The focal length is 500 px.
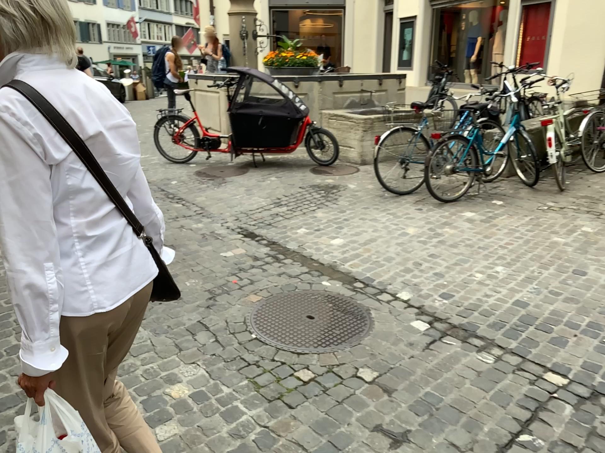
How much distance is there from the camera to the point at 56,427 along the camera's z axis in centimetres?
114

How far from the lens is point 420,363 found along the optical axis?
2.48 metres

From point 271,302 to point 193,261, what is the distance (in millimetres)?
908

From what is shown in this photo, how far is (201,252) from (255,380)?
1.76 metres

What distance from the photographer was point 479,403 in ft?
7.15

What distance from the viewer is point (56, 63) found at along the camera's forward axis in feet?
3.61

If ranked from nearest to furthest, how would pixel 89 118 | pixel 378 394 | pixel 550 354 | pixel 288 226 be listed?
pixel 89 118 → pixel 378 394 → pixel 550 354 → pixel 288 226

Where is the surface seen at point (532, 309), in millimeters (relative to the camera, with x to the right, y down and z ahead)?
(1393, 490, 2990)

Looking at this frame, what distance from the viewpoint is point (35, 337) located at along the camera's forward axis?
1067mm

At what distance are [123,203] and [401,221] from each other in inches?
140

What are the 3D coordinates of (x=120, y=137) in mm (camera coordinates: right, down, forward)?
(-407, -207, 1157)

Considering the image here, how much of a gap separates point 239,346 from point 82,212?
163 cm

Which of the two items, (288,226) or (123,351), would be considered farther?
(288,226)

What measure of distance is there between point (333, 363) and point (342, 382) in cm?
16

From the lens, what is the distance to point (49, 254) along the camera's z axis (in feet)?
3.40

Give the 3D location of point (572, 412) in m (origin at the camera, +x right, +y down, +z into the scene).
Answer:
(1.16, 0.79, 2.12)

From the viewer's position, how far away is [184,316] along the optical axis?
289 centimetres

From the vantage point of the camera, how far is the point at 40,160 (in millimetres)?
1021

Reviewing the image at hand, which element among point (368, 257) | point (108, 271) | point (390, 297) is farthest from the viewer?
point (368, 257)

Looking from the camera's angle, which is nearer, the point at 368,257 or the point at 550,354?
the point at 550,354

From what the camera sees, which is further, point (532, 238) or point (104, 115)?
point (532, 238)

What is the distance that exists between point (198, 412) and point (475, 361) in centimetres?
136

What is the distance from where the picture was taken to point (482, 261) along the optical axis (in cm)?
362
